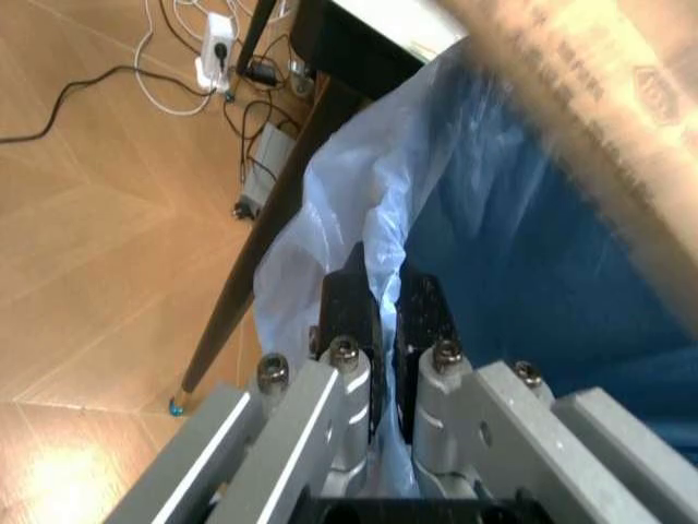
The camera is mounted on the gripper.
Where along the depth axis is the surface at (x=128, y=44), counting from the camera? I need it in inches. 41 in
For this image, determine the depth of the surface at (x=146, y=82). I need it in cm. 103 cm
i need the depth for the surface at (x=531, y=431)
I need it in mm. 65 mm
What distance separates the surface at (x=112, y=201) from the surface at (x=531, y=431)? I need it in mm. 1013 mm
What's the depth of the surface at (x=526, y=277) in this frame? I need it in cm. 21 cm
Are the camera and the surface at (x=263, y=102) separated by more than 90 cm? yes
